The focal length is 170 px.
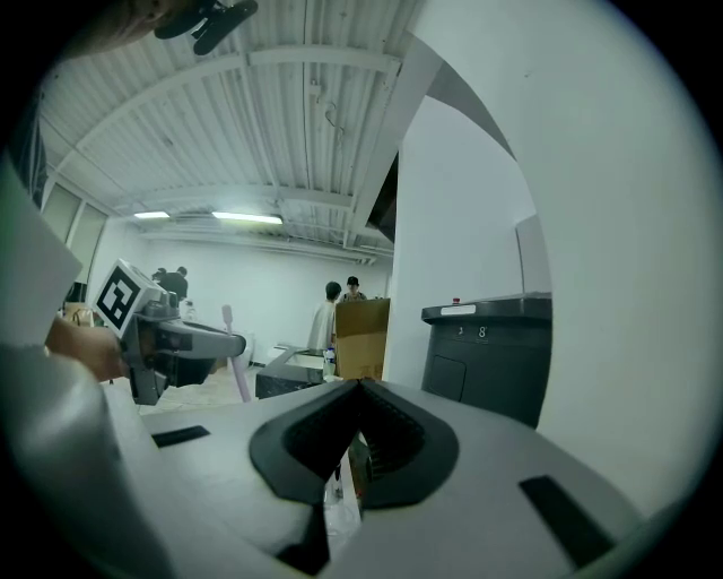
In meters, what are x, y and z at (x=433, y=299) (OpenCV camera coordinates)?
(0.394, 0.045, 0.904)

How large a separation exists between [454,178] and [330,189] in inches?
62.92

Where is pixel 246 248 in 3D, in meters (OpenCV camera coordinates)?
(-2.563, -0.953, 3.314)

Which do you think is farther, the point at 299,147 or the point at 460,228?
the point at 299,147

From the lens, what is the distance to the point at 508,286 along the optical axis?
1075 millimetres

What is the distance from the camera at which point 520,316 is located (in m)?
0.29

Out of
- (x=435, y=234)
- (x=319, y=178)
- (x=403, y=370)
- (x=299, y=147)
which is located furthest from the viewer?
(x=319, y=178)

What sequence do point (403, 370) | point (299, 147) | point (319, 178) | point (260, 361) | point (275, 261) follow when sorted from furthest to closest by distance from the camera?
1. point (275, 261)
2. point (260, 361)
3. point (319, 178)
4. point (299, 147)
5. point (403, 370)

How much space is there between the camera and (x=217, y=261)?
311.0 cm

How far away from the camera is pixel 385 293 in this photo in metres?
3.90

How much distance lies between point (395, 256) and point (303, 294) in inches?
113.58

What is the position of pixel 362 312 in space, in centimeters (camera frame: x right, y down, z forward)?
(-0.1, 12.3, 95.7)

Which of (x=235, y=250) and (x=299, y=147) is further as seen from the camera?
(x=235, y=250)

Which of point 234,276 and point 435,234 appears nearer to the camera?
point 435,234

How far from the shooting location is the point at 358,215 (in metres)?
2.27

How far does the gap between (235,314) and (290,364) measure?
2823 mm

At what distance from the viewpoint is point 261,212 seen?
2.51 meters

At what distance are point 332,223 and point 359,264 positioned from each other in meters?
1.20

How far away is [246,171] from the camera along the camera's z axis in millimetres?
1715

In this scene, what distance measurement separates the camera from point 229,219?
9.103 ft

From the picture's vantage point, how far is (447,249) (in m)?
0.98

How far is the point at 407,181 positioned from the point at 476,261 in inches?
28.16

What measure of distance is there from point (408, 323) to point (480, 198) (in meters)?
1.26
